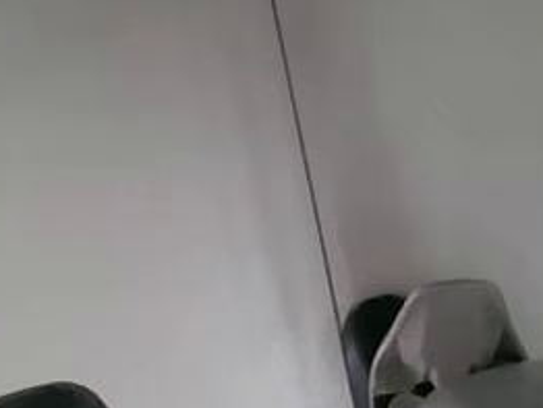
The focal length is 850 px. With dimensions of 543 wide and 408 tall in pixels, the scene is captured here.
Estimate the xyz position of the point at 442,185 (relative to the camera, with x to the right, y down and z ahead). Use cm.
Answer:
(12.4, -1.3, 61.4)

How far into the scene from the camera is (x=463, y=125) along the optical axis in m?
0.614

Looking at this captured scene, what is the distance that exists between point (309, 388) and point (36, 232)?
0.773 feet

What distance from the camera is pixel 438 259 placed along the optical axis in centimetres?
61.4

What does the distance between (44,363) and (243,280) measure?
0.541 feet

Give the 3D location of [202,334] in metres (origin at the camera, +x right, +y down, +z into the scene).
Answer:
(-0.052, 0.098, 0.624)

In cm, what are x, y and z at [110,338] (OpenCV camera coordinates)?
(-12.1, 10.2, 63.0)

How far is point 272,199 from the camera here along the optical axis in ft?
2.040

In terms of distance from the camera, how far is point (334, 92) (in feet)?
2.035

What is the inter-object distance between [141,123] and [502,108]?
26.2 cm

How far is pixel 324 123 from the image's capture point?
62.1 cm

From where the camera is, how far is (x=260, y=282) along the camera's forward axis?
2.039 feet

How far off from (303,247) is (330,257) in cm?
2.1

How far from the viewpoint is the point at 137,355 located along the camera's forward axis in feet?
2.059

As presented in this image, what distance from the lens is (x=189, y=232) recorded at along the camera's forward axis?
0.626 m

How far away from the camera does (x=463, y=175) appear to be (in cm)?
61.4

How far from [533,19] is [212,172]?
25.5cm
